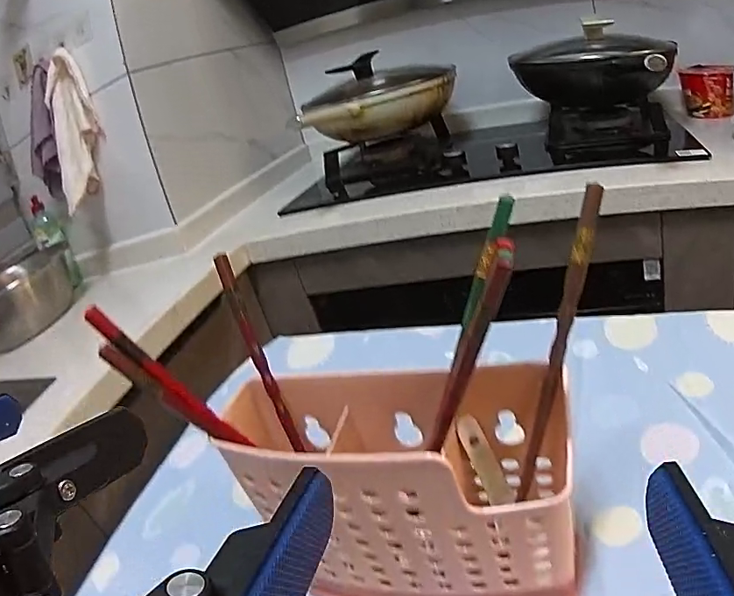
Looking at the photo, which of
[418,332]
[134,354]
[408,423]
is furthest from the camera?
[418,332]

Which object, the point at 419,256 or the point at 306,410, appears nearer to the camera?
the point at 306,410

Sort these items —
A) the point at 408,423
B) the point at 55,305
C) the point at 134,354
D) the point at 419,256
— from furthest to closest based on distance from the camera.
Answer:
the point at 55,305, the point at 419,256, the point at 408,423, the point at 134,354

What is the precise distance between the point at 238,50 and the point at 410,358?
0.970m

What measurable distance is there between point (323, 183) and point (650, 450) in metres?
0.894

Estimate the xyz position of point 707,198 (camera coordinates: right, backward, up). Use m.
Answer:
(0.465, -0.643, 0.150)

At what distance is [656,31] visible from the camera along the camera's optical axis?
1019 mm

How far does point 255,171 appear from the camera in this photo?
48.51 inches

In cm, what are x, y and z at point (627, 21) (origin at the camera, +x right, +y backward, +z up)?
(56.0, -103.5, 66.0)

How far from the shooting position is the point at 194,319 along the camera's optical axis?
81.0cm

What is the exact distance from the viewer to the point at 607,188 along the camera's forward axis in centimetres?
68.9

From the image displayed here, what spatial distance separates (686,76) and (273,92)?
976mm

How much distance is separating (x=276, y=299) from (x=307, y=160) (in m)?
0.585

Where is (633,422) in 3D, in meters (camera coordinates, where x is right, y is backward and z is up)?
(0.207, -0.381, -0.097)

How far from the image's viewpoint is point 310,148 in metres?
1.448

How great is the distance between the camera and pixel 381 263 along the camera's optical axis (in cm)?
87.4

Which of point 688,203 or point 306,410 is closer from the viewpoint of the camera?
point 306,410

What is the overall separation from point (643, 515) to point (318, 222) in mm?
699

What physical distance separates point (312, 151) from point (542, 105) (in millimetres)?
619

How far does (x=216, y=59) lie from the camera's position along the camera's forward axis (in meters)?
1.094

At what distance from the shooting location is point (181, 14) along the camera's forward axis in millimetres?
974

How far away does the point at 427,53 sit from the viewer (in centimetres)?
122.9

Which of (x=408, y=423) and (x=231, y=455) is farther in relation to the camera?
(x=408, y=423)
